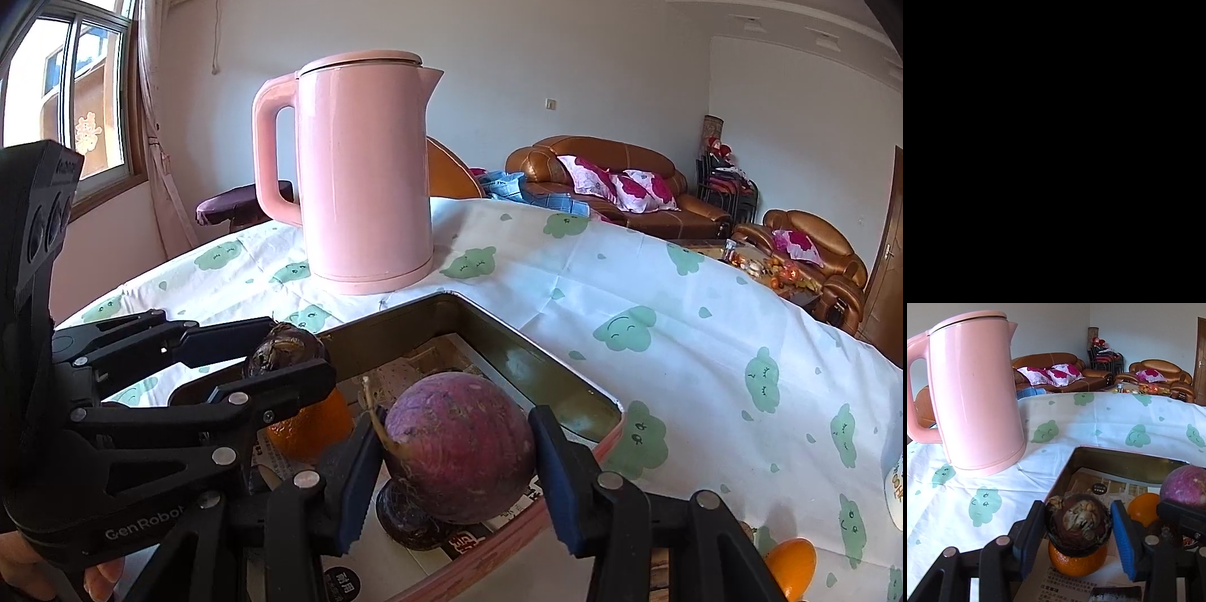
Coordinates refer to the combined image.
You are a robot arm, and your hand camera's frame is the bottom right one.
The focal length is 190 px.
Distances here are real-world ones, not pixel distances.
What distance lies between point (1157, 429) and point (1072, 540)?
0.322 m

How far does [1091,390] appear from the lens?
2.699 metres

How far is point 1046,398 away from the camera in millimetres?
384

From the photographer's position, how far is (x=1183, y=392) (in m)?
2.548

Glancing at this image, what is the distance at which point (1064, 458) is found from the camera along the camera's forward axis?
282 mm

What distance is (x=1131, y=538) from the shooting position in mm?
73

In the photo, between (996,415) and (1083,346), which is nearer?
(996,415)

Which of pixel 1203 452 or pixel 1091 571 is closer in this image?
pixel 1091 571

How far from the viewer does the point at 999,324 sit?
0.193 meters

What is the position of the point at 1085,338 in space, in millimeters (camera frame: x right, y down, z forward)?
(625, -2752, 3810)

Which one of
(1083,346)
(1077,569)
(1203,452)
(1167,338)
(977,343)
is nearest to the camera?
(1077,569)

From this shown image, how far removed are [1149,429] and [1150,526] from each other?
9.72 inches

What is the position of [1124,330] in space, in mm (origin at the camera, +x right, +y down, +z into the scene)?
(1476, -2833, 3382)

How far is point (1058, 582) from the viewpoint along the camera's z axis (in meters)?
0.125

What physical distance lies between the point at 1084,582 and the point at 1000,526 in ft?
0.342

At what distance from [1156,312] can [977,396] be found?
4.513 meters

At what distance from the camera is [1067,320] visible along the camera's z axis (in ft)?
10.351
